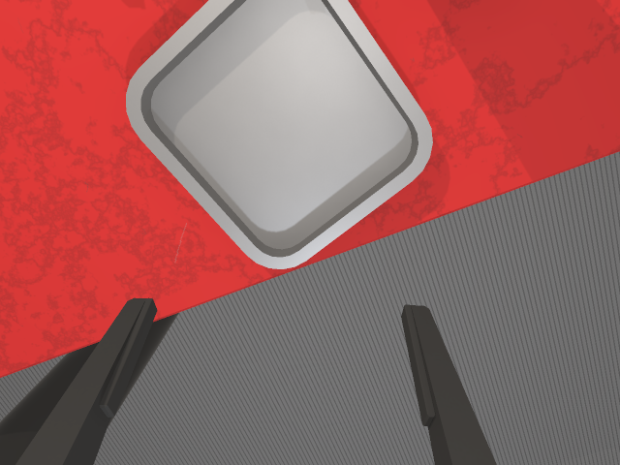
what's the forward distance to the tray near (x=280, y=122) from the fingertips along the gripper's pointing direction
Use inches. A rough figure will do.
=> 5
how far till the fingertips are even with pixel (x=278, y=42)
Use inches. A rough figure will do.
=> 6
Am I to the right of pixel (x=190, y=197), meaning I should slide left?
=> Yes.
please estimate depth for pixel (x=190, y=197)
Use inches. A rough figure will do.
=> 9
